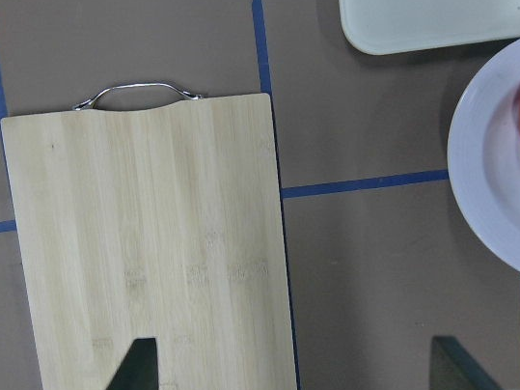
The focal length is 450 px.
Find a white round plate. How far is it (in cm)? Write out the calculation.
Position in the image: (506, 186)
Opposite edges: (504, 48), (504, 260)
Apparent size = 260 − 48 = 212 px
Real size ≈ 19.0 cm
Distance = focal length × real size ÷ apparent size = 450 × 19.0 ÷ 212 = 40.3 cm
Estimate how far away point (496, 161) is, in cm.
41.2
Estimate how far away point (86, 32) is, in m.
0.406
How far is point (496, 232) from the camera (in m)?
0.422
